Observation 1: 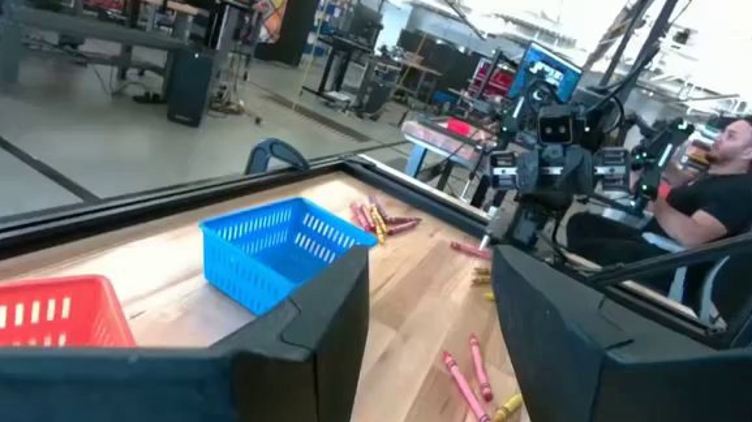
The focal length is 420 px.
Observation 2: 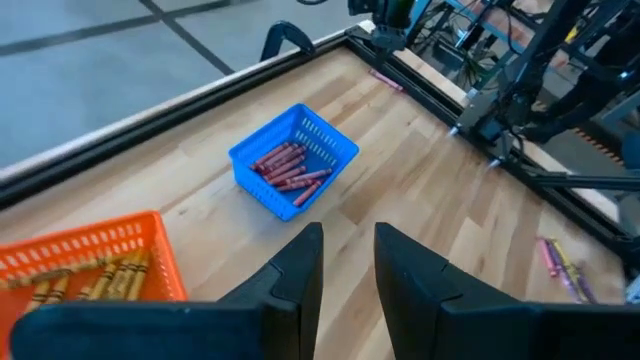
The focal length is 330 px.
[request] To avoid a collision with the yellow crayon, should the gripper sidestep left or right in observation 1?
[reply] Left
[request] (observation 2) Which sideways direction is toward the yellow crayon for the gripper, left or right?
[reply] Left
